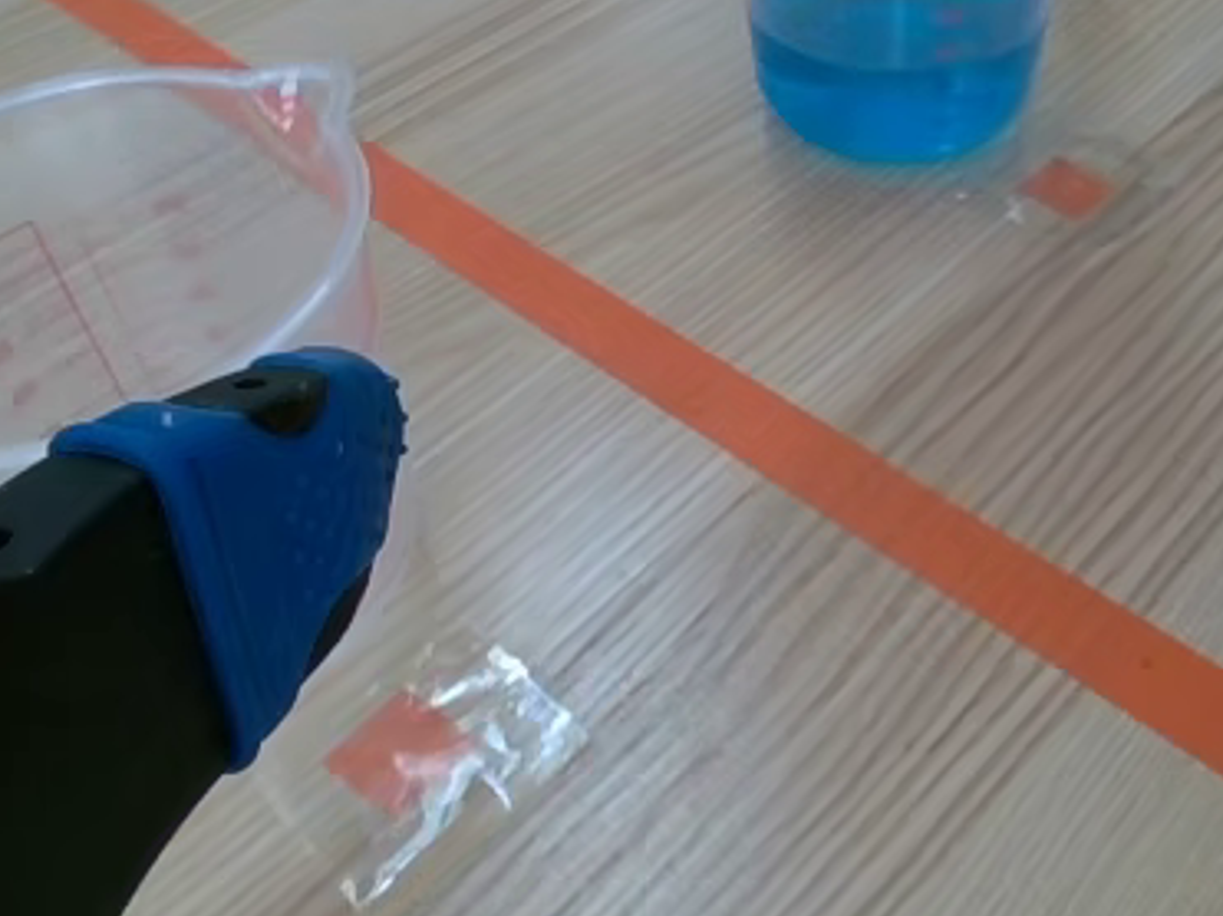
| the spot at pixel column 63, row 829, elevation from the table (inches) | 5.2 |
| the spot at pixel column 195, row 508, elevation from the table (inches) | 5.5 |
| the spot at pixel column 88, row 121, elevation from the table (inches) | 3.2 |
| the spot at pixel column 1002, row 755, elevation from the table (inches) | 0.0 |
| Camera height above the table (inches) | 8.1 |
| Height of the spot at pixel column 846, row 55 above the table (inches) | 1.4 |
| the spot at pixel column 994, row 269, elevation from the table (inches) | 0.0 |
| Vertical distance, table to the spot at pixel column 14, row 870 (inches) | 5.3 |
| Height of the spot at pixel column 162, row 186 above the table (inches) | 2.7 |
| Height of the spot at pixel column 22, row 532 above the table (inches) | 5.8 |
